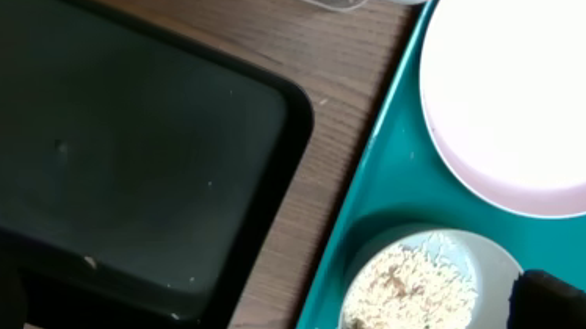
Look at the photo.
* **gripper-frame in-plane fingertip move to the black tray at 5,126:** left 16.2 cm; down 7.4 cm
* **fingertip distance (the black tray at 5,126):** 27.1 cm
